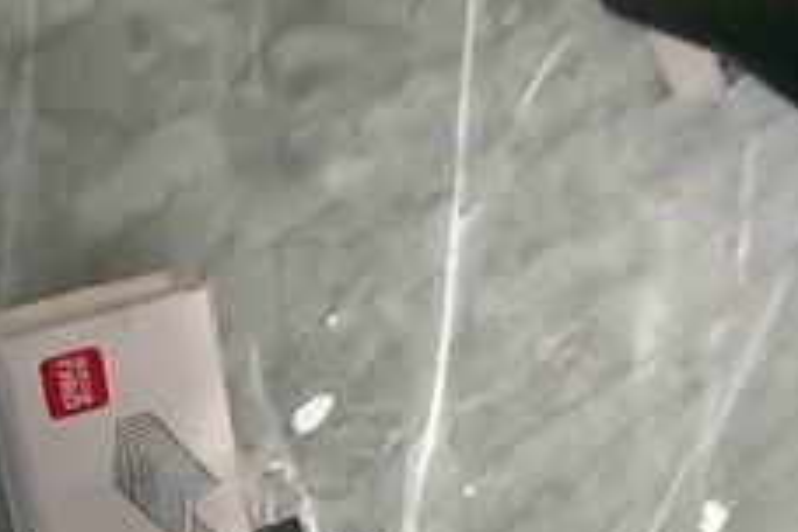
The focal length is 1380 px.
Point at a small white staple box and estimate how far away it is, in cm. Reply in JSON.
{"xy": [106, 379], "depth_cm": 18.2}
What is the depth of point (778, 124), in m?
0.278
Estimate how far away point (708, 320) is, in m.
0.277
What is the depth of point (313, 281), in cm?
21.9
